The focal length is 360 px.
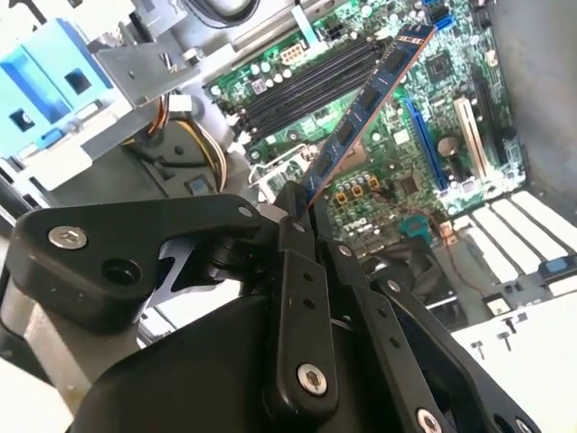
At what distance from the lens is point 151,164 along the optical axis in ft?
1.24

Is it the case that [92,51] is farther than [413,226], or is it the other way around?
[413,226]

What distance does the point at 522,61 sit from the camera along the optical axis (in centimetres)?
28.6

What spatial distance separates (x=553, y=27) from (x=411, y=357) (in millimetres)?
267

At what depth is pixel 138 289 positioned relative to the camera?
0.221 ft

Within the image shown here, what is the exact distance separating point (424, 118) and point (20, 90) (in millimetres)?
315

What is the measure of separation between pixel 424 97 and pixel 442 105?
19 millimetres

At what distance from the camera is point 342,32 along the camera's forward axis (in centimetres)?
30.5

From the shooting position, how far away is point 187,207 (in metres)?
0.10

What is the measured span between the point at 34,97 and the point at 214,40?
17.9cm

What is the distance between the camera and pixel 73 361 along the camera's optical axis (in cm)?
6.0

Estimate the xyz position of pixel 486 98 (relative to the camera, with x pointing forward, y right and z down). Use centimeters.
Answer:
(32.7, 18.2, -10.9)

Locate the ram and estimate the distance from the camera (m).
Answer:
(370, 98), 0.142 m

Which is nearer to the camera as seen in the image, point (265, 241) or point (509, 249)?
point (265, 241)

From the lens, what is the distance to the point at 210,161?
0.36m

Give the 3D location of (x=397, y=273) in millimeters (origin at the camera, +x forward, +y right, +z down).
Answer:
(321, 98, 51)

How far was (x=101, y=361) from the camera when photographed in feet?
0.20

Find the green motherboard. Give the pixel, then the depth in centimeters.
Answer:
(380, 171), 36.8 centimeters

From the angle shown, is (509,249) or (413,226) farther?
(413,226)
